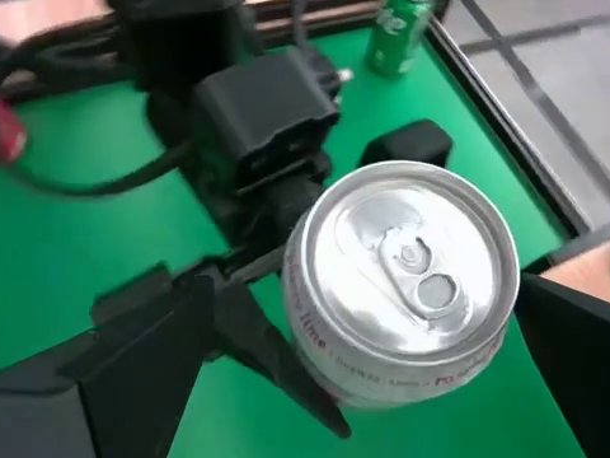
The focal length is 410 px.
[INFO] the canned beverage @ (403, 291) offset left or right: Right 0.7 centimetres.
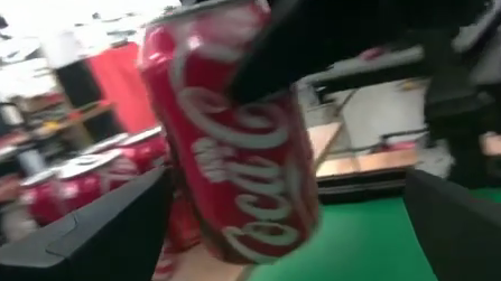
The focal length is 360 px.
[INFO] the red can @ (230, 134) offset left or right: Left 2.1 centimetres.
